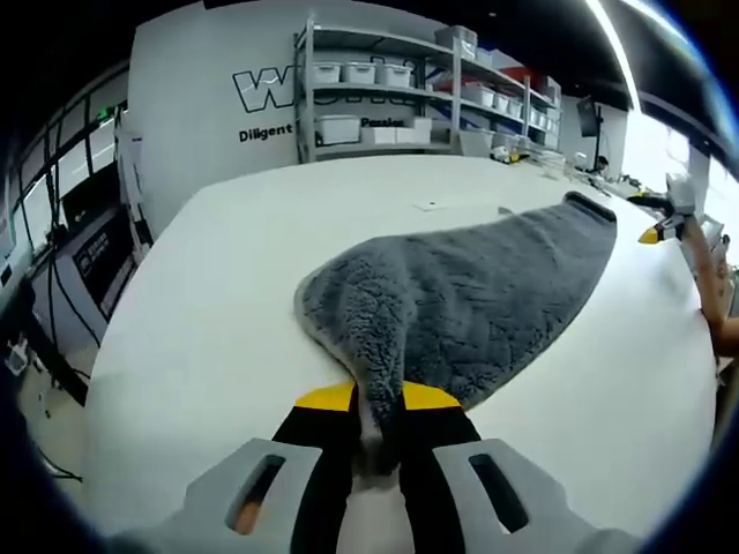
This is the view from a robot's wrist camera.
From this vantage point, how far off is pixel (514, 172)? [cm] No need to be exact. 82 cm
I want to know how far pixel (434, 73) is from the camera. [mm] 2266 mm
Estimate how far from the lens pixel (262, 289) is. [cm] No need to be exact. 20 cm
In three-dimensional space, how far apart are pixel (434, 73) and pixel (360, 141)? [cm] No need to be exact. 159 cm
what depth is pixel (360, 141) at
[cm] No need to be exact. 212 cm
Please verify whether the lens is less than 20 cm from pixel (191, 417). yes
